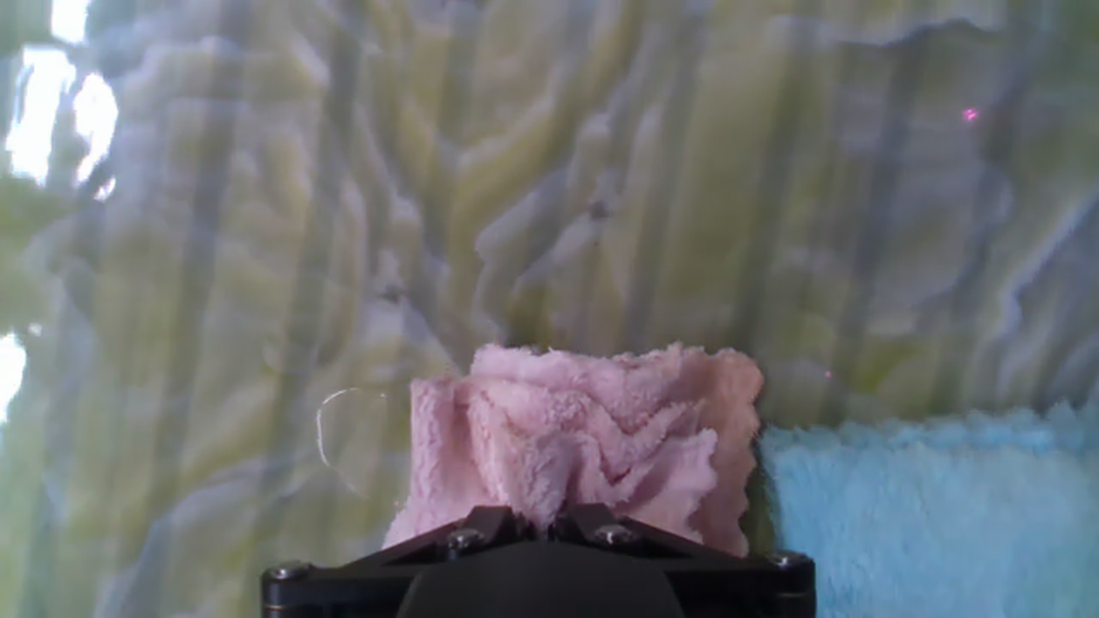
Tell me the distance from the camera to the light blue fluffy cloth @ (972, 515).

That's 0.277 m.

